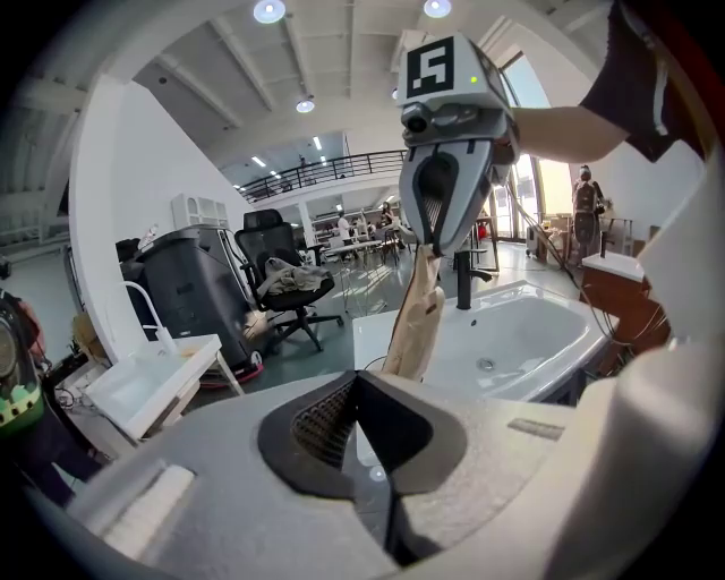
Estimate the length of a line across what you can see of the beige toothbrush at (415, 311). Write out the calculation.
Physical size ~ 3.3 cm
Edges: (401, 307), (439, 318)
Apparent size = sqrt((439 - 401)**2 + (318 - 307)**2) = 40 px
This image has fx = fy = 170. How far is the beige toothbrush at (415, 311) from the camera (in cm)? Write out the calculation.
Depth = focal length * physical size / apparent size = 170 * 3.3 / 40 = 14.0 cm
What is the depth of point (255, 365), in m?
0.990
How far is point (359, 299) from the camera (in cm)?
209.0
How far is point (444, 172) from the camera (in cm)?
13.9
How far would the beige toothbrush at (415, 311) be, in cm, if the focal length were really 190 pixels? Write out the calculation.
Depth = focal length * physical size / apparent size = 190 * 3.3 / 40 = 15.7 cm
